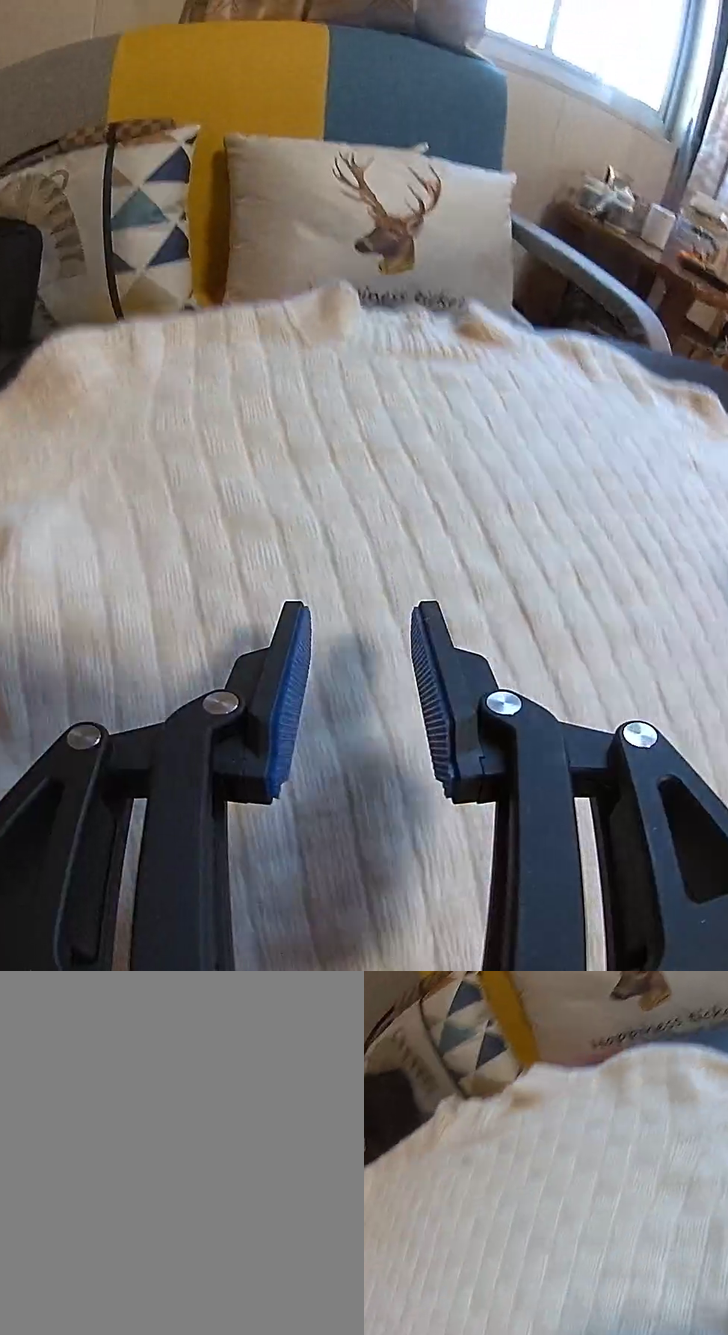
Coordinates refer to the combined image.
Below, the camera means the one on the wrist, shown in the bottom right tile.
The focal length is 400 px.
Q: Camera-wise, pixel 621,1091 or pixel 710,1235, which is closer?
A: pixel 710,1235
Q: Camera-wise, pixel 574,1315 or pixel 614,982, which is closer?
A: pixel 574,1315
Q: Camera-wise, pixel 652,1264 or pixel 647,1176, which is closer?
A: pixel 652,1264
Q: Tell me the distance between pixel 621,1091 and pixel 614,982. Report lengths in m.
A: 0.441
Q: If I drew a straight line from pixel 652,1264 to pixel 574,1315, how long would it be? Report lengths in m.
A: 0.047
